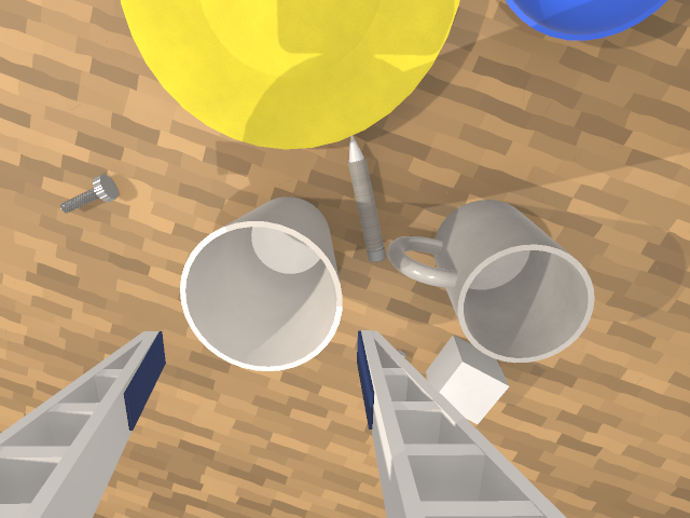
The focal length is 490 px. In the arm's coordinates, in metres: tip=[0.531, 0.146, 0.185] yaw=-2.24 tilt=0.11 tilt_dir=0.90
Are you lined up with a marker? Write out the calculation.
Marker: at (366, 203)
Spot straight below the gripper: (330, 162)
Gap right in the image ≈ 0.026 m
Gap up in the image ≈ -0.024 m
Image right, in the arm's axes = (cos(yaw), sin(yaw)) = (cos(-2.24), sin(-2.24)) = (-0.620, -0.784)
Image up, in the arm's axes = (-sin(yaw), cos(yaw)) = (0.784, -0.620)
Move = gap right × image right + gap up × image up = 0.026 × (-0.620, -0.784) + (-0.024) × (0.784, -0.620) = (-0.035, -0.006) m
Target = tip + move = (0.531, 0.146) + (-0.035, -0.006) = (0.496, 0.140) m
Length of the move = √((-0.035)² + (-0.006)²) = 0.036 m
Lined up (within 0.02 m)? 0.036 ≥ 0.02, so no
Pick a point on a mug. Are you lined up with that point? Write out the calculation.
Mug: at (510, 289)
Spot straight below the gripper: (330, 162)
Gap right in the image ≈ 0.127 m
Gap up in the image ≈ -0.082 m
Image right, in the arm's axes = (cos(yaw), sin(yaw)) = (cos(-2.24), sin(-2.24)) = (-0.620, -0.784)
Image up, in the arm's axes = (-sin(yaw), cos(yaw)) = (0.784, -0.620)
Move = gap right × image right + gap up × image up = 0.127 × (-0.620, -0.784) + (-0.082) × (0.784, -0.620) = (-0.143, -0.049) m
Target = tip + move = (0.531, 0.146) + (-0.143, -0.049) = (0.388, 0.097) m
Length of the move = √((-0.143)² + (-0.049)²) = 0.151 m
Lined up (within 0.02 m)? 0.151 ≥ 0.02, so no
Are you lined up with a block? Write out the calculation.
Block: at (467, 379)
Spot straight below the gripper: (330, 162)
Gap right in the image ≈ 0.100 m
Gap up in the image ≈ -0.141 m
Image right, in the arm's axes = (cos(yaw), sin(yaw)) = (cos(-2.24), sin(-2.24)) = (-0.620, -0.784)
Image up, in the arm's axes = (-sin(yaw), cos(yaw)) = (0.784, -0.620)
Move = gap right × image right + gap up × image up = 0.100 × (-0.620, -0.784) + (-0.141) × (0.784, -0.620) = (-0.173, 0.009) m
Target = tip + move = (0.531, 0.146) + (-0.173, 0.009) = (0.358, 0.155) m
Length of the move = √((-0.173)² + 0.009²) = 0.173 m
Lined up (within 0.02 m)? 0.173 ≥ 0.02, so no
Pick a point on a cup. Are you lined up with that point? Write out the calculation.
Cup: at (265, 287)
Spot straight below the gripper: (330, 162)
Gap right in the image ≈ -0.042 m
Gap up in the image ≈ -0.082 m
Image right, in the arm's axes = (cos(yaw), sin(yaw)) = (cos(-2.24), sin(-2.24)) = (-0.620, -0.784)
Image up, in the arm's axes = (-sin(yaw), cos(yaw)) = (0.784, -0.620)
Move = gap right × image right + gap up × image up = -0.042 × (-0.620, -0.784) + (-0.082) × (0.784, -0.620) = (-0.038, 0.084) m
Target = tip + move = (0.531, 0.146) + (-0.038, 0.084) = (0.493, 0.230) m
Length of the move = √((-0.038)² + 0.084²) = 0.092 m
Lined up (within 0.02 m)? 0.092 ≥ 0.02, so no
